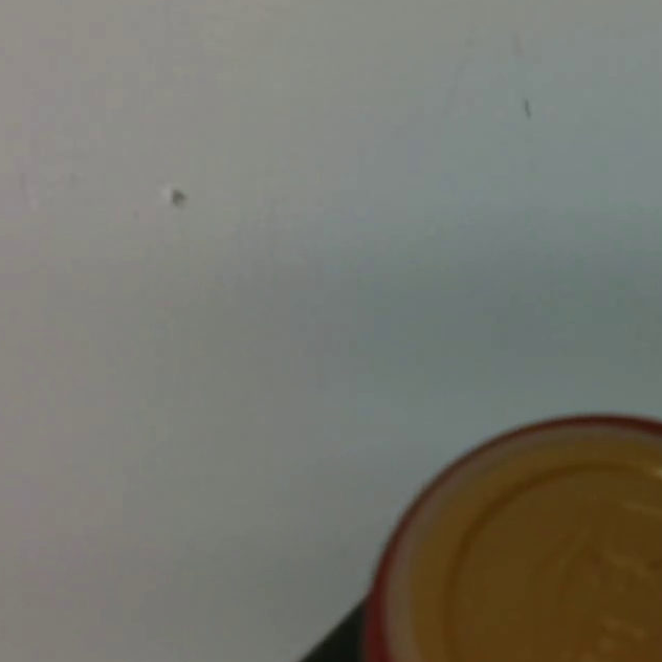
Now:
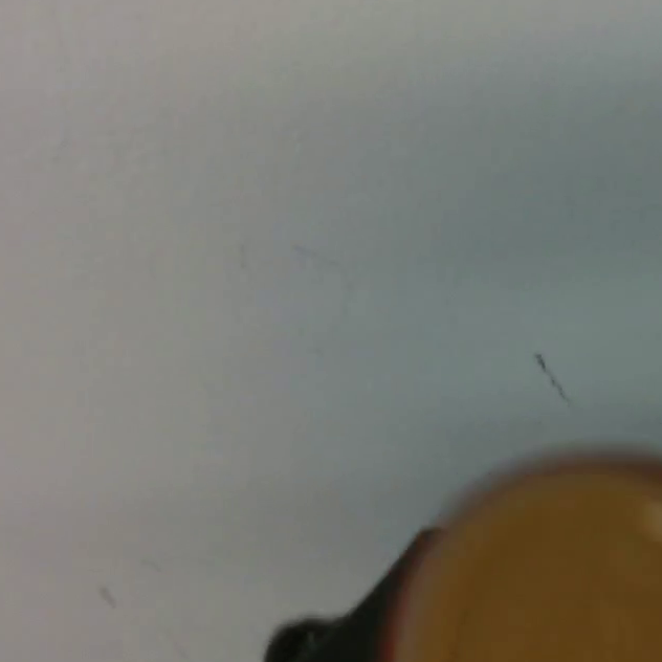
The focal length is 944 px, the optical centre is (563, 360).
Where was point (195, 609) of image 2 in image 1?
out of view
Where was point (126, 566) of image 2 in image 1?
out of view
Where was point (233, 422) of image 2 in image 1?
out of view
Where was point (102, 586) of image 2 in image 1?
out of view
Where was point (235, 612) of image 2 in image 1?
out of view
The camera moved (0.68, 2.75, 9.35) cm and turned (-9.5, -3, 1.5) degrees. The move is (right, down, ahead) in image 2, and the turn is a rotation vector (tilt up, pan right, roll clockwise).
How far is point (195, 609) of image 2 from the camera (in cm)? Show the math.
Same point in image 1: out of view, so can't triangulate
Estimated depth ~ 21.3 cm
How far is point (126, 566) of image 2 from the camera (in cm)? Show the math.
Same point in image 1: out of view, so can't triangulate
Estimated depth ~ 19.6 cm
